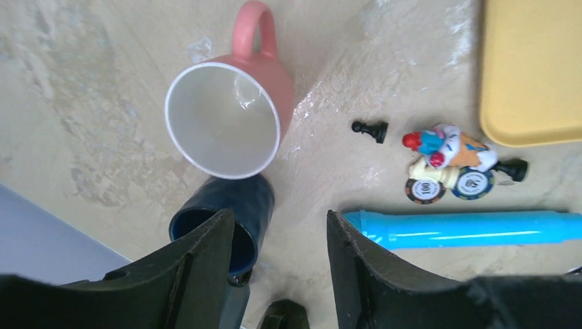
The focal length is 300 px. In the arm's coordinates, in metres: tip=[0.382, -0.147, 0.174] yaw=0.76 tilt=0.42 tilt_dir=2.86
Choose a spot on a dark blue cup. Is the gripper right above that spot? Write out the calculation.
Dark blue cup: pixel (245, 195)
Spot straight below the gripper: (322, 117)
Offset right in the image ≈ -0.066 m
Offset up in the image ≈ -0.068 m
Image right, in the arm's axes = (cos(yaw), sin(yaw)) = (cos(0.76), sin(0.76)) = (0.725, 0.689)
Image up, in the arm's axes = (-sin(yaw), cos(yaw)) = (-0.689, 0.725)
Move = offset right × image right + offset up × image up = -0.066 × (0.725, 0.689) + (-0.068) × (-0.689, 0.725) = (-0.001, -0.095) m
Goal = tip + move = (0.382, -0.147) + (-0.001, -0.095) = (0.381, -0.242) m
Distance to move = √((-0.001)² + (-0.095)²) = 0.095 m
Lined up (within 0.02 m)? 0.095 ≥ 0.02, so no
